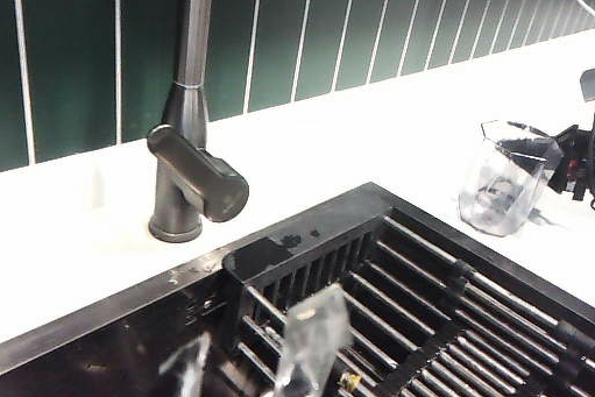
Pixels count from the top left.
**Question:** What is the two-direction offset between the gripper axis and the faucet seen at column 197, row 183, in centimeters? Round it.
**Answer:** left: 6 cm; down: 12 cm

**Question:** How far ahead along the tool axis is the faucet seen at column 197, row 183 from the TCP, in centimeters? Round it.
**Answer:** 25 cm

